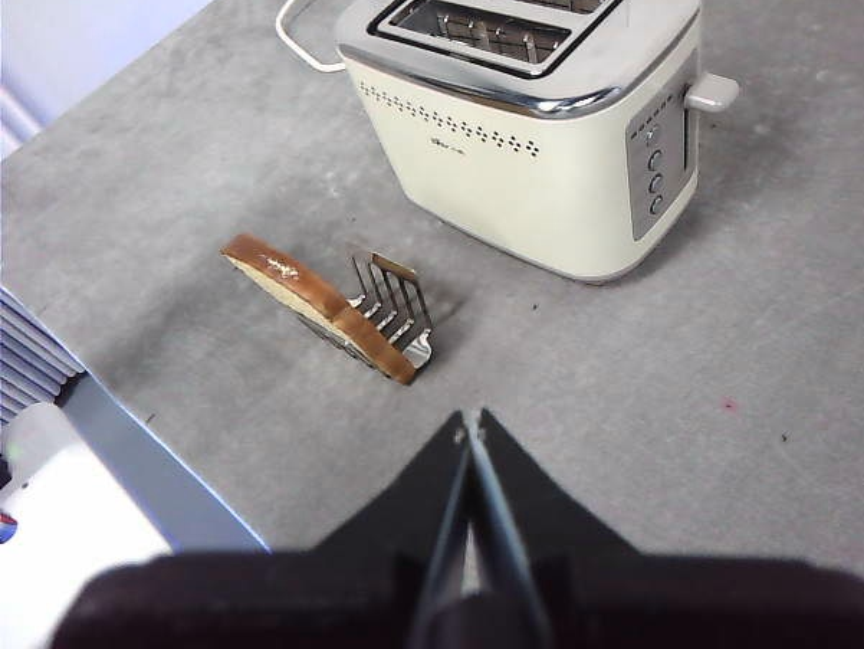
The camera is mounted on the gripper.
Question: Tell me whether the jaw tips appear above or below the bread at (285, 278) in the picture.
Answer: Below.

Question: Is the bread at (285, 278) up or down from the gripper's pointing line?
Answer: Down.

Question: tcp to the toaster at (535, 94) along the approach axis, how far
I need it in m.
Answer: 0.282m.

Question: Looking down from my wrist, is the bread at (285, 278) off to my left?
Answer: Yes.

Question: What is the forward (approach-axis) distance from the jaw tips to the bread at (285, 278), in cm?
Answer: 25.1cm.

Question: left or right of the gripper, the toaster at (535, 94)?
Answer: Right.

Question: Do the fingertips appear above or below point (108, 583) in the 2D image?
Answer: Above.

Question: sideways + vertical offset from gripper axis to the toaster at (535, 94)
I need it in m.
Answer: 0.036m to the right, then 0.048m up.

